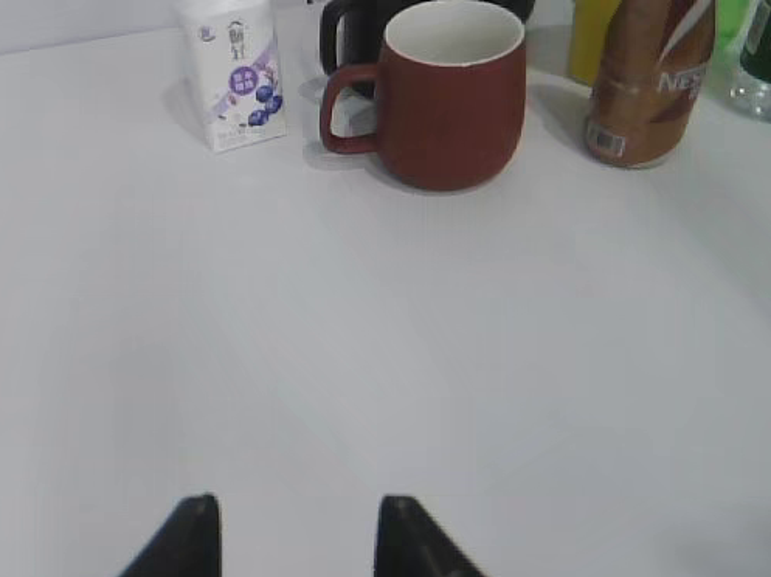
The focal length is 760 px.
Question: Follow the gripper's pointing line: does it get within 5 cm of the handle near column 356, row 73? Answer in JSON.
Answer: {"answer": false}

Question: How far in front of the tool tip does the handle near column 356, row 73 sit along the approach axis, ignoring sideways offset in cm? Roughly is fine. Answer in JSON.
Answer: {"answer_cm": 37}

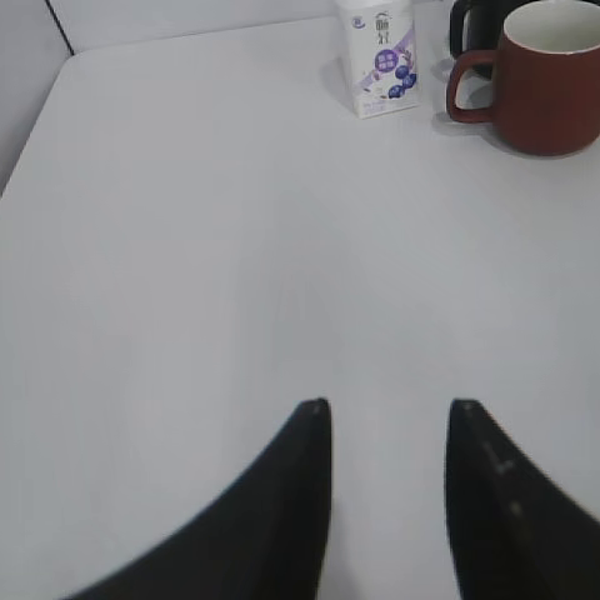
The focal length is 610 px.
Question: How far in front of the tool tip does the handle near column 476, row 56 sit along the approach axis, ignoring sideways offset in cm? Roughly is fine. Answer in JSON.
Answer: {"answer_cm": 37}

